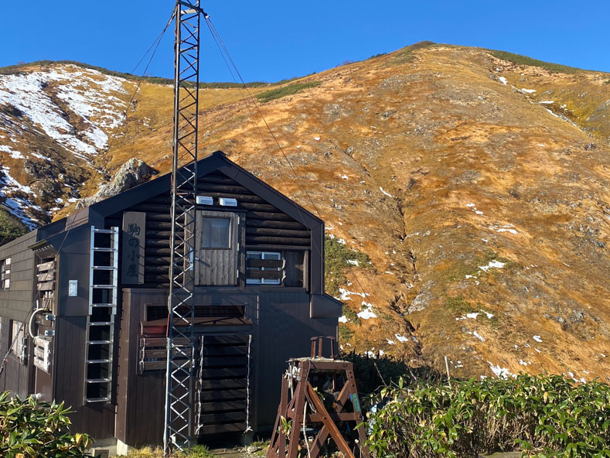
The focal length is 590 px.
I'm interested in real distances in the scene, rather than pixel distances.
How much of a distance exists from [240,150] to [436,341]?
28.0 meters

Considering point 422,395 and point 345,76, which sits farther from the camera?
point 345,76

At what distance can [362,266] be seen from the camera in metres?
35.4

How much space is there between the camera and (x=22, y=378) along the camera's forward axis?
59.4ft

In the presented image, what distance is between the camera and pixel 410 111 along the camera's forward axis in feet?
196

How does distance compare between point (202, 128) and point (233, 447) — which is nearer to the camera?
point (233, 447)

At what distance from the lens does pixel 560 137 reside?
177ft

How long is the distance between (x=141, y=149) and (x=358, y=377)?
165 ft

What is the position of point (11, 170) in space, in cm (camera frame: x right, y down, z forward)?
(-2853, -568, 5678)

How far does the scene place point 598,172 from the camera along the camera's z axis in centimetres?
4739

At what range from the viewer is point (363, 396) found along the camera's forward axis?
45.2 ft

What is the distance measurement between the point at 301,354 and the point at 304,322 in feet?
3.32

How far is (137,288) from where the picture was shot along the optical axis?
1664 centimetres

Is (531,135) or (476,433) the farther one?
(531,135)

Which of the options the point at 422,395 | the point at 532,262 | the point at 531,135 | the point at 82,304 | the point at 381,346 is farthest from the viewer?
the point at 531,135

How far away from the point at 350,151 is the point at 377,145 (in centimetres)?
282

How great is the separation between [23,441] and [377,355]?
2056 centimetres

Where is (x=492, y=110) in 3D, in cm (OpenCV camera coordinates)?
(1880, -1194, 5999)

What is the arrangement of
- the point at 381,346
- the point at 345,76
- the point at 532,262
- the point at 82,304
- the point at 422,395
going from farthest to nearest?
the point at 345,76 > the point at 532,262 > the point at 381,346 > the point at 82,304 > the point at 422,395

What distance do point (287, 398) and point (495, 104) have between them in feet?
182

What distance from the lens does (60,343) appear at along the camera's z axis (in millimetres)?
15563

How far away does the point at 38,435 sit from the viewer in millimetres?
8153

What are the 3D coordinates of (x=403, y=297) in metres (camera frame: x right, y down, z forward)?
(5.61, 3.89, 33.61)
